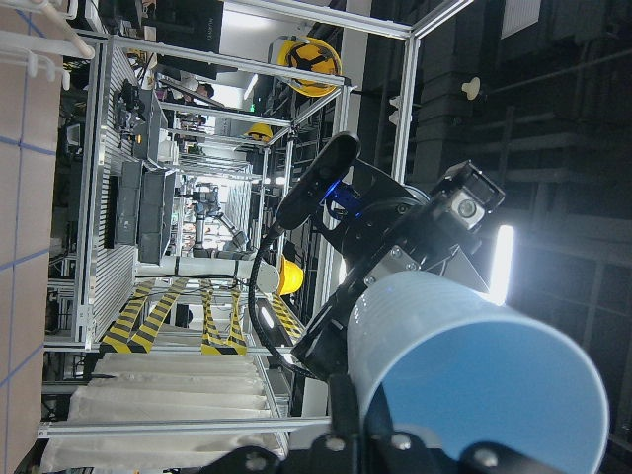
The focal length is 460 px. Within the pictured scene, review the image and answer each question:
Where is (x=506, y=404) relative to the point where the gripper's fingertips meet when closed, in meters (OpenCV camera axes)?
(0.061, 0.008, 0.020)

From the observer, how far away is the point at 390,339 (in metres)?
0.141

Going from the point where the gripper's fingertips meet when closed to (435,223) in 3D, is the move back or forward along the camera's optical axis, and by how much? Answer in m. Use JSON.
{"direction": "forward", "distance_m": 0.083}

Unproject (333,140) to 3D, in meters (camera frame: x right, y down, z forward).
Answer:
(0.010, -0.069, 0.320)

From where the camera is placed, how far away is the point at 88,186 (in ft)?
5.589

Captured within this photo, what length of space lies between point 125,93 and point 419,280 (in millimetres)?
2106

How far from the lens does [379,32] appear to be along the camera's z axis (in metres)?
1.385

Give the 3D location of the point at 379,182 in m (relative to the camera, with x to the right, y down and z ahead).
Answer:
(0.042, -0.039, 0.312)

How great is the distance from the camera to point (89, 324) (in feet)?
5.865

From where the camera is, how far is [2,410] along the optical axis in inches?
37.83

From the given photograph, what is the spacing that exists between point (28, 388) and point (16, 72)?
74.0 centimetres

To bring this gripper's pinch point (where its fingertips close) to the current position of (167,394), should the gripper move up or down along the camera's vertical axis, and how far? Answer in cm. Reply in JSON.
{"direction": "down", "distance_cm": 75.8}

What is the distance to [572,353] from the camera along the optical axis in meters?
0.148

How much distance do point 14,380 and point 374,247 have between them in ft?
3.516

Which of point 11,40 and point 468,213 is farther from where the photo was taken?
point 11,40

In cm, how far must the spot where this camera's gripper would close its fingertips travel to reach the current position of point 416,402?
5.2

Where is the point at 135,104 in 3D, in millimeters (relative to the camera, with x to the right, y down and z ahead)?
(-816, -601, 2041)

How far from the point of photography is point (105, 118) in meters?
1.754

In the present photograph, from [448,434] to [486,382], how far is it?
2.7 centimetres

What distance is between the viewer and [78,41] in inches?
26.14

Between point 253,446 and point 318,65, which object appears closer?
point 253,446

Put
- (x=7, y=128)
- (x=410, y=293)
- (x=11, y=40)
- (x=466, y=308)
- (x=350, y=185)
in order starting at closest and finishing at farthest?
1. (x=466, y=308)
2. (x=410, y=293)
3. (x=350, y=185)
4. (x=11, y=40)
5. (x=7, y=128)

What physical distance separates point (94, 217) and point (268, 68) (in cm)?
90.5

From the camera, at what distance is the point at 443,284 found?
16.8cm

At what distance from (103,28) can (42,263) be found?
1089 mm

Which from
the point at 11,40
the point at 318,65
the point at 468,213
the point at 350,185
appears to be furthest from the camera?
the point at 318,65

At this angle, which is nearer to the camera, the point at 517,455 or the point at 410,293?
the point at 517,455
